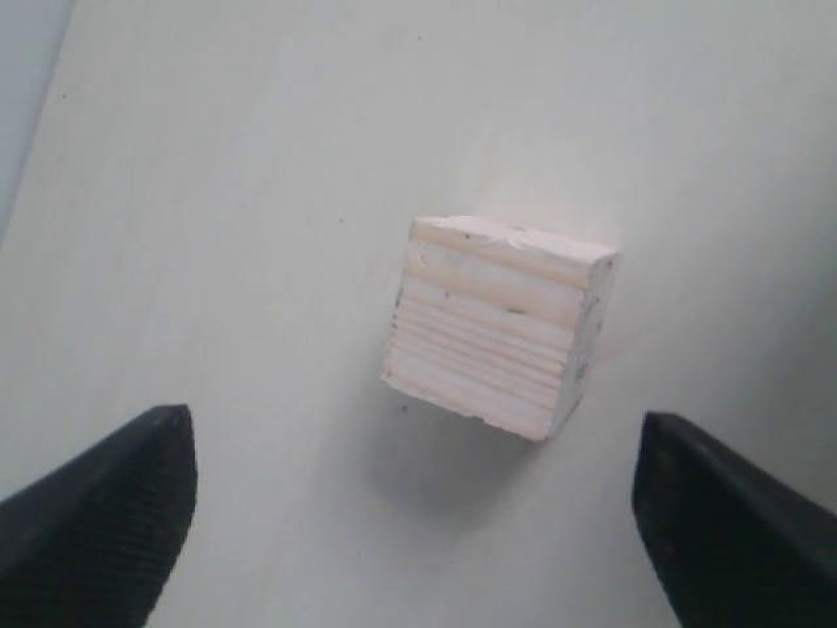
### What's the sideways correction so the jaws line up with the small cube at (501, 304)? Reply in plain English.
Roughly 2.0 cm to the right.

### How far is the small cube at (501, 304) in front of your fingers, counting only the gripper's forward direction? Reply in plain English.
Roughly 5.0 cm.

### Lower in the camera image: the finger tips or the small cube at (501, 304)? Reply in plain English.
The finger tips are lower in the camera image.

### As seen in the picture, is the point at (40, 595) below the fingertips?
Yes.

